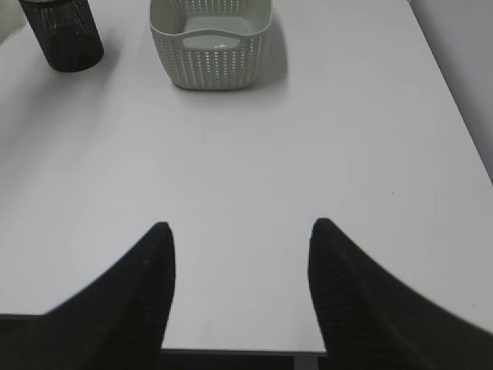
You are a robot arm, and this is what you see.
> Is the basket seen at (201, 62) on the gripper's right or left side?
left
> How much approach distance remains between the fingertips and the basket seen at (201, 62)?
about 35.7 cm
